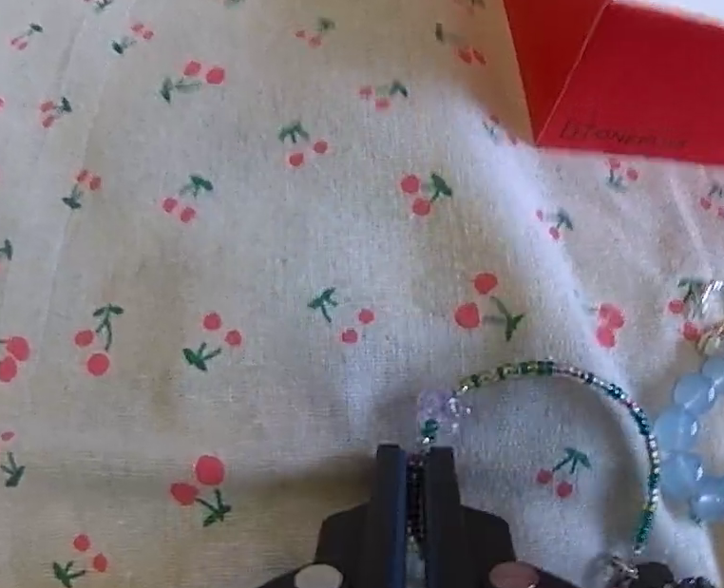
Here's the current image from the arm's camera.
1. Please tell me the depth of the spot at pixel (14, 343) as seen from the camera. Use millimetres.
129
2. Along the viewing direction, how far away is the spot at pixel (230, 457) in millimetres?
119
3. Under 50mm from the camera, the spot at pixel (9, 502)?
no
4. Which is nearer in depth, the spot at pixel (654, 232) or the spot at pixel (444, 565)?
spot at pixel (444, 565)
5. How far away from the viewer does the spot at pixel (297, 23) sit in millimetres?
161
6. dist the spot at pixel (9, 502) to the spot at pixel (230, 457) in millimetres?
58
